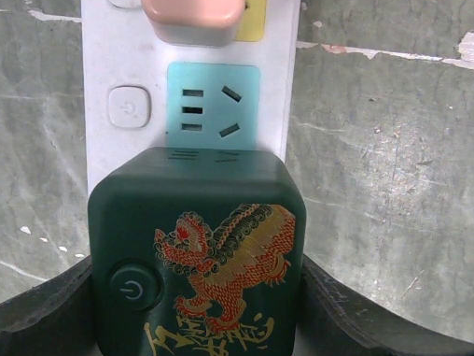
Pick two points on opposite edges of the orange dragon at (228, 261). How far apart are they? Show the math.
Physical span: about 2.9 cm
Edge pixels: (223, 221), (238, 328)
Span in the image = sqrt((238 - 223)^2 + (328 - 221)^2) = 108 px
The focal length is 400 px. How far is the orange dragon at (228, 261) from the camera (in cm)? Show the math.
Distance = focal length * physical span / span in the image = 400 * 2.9 / 108 = 10.7 cm
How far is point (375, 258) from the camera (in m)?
0.194
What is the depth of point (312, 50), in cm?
16.9
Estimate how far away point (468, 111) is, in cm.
17.2
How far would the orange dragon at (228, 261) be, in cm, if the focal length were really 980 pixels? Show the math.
Distance = focal length * physical span / span in the image = 980 * 2.9 / 108 = 26.3 cm
